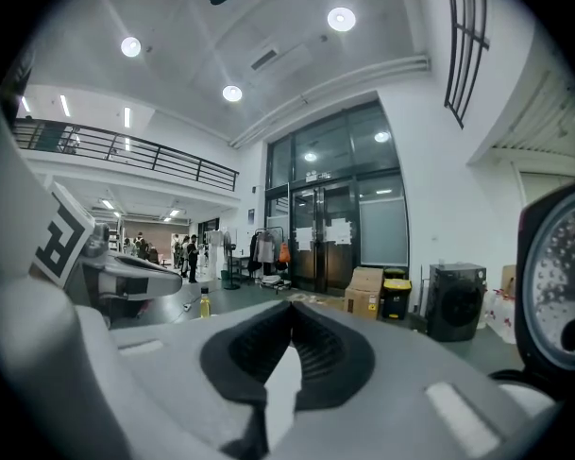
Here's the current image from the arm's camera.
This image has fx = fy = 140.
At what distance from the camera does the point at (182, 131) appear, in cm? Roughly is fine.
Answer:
322
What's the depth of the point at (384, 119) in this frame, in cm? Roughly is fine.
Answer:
229
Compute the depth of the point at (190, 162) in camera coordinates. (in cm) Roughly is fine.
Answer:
339
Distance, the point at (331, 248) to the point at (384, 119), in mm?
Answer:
3166
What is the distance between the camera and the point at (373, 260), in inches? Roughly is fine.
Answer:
95
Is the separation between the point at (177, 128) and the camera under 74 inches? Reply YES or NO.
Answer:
NO.
